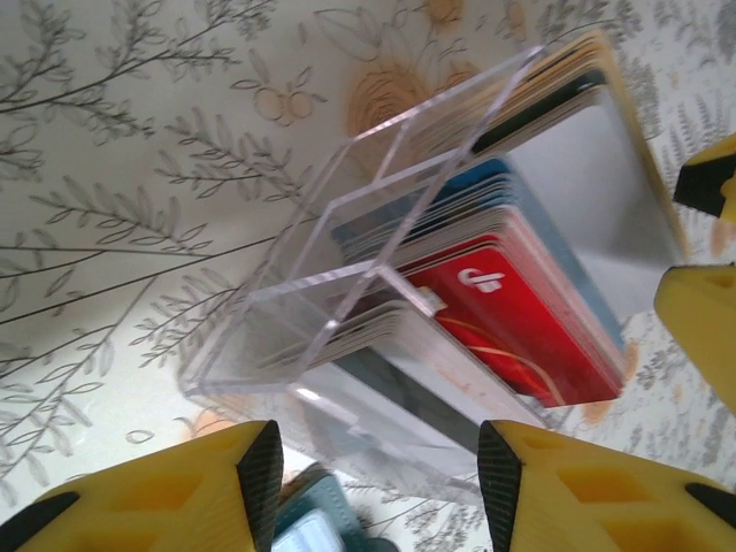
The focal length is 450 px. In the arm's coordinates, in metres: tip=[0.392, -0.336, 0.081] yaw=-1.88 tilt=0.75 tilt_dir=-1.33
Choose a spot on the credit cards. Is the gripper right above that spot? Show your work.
Credit cards: pixel (518, 311)
Going straight down, the gripper lands at: (260, 374)
Offset right in the picture: about 0.043 m
Offset up in the picture: about 0.022 m
Picture right, in the arm's axes = (cos(yaw), sin(yaw)) = (cos(-1.88), sin(-1.88)) = (-0.304, -0.953)
Picture up, in the arm's axes = (-sin(yaw), cos(yaw)) = (0.953, -0.304)
Move = offset right * picture right + offset up * picture up = 0.043 * (-0.304, -0.953) + 0.022 * (0.953, -0.304) = (0.008, -0.048) m
New position = tip + move = (0.392, -0.336) + (0.008, -0.048) = (0.400, -0.384) m
Length of the move = sqrt(0.008^2 + (-0.048)^2) = 0.049 m
Lined up (within 0.02 m)? 0.049 >= 0.02, so no
